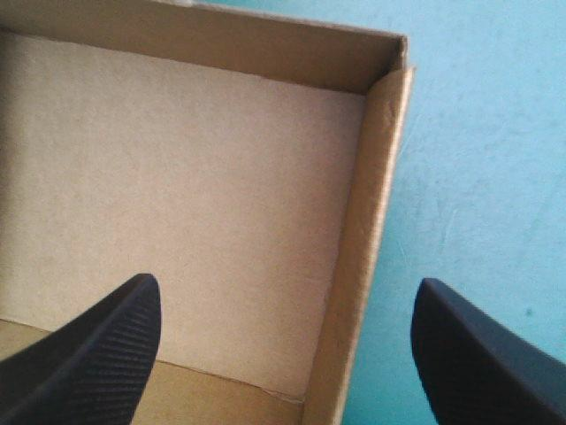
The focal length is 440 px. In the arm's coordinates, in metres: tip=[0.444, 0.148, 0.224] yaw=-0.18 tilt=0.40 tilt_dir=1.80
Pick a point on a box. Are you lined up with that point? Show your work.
Box: pixel (203, 146)
Spot straight below the gripper: (321, 249)
Gap right in the image ≈ -0.071 m
Gap up in the image ≈ 0.059 m
Image right, in the arm's axes = (cos(yaw), sin(yaw)) = (cos(-0.18), sin(-0.18)) = (0.984, -0.179)
Image up, in the arm's axes = (-sin(yaw), cos(yaw)) = (0.179, 0.984)
Move = gap right × image right + gap up × image up = -0.071 × (0.984, -0.179) + 0.059 × (0.179, 0.984) = (-0.059, 0.071) m
New position = tip + move = (0.444, 0.148) + (-0.059, 0.071) = (0.385, 0.219) m
Length of the move = √((-0.059)² + 0.071²) = 0.092 m
Lined up (within 0.02 m)? 0.092 ≥ 0.02, so no
